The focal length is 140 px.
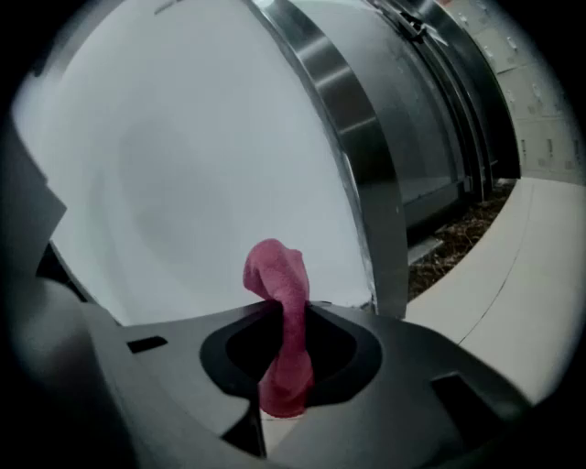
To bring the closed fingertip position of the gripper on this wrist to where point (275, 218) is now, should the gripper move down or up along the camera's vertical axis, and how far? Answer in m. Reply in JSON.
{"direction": "up", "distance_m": 0.070}

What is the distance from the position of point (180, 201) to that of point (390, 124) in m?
0.388

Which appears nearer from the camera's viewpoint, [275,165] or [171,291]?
[275,165]

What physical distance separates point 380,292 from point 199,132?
1.390 ft

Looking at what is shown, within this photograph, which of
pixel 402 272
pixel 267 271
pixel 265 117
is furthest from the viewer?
pixel 402 272

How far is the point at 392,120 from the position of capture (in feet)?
0.588

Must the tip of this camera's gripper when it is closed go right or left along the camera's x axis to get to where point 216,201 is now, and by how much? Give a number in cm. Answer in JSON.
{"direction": "left", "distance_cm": 11.3}

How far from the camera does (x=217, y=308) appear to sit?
0.245 metres

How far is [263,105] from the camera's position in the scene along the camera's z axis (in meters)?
0.166

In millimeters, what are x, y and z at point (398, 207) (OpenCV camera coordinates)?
(167, -35, 189)

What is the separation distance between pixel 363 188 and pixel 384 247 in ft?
0.336

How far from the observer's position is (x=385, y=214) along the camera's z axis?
0.623ft

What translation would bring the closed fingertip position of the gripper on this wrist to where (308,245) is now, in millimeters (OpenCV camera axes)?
(30, -26, 117)

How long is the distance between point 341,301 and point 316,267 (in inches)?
3.91

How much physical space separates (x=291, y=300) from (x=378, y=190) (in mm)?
191

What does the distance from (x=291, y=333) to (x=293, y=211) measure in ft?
0.524

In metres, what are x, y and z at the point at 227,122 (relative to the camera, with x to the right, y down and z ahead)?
(-0.101, -0.164, 0.169)

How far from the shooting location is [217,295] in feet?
0.780

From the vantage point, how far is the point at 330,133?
0.589 ft

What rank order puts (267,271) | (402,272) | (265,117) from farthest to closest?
(402,272) > (265,117) > (267,271)

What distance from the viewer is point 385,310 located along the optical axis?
0.783ft

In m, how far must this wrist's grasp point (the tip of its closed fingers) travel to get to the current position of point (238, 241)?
0.141

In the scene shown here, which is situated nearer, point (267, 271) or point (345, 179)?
point (267, 271)

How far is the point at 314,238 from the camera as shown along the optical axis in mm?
222

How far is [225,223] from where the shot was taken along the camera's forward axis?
0.208 metres

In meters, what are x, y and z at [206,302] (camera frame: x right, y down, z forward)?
(-0.182, 0.153, 0.241)
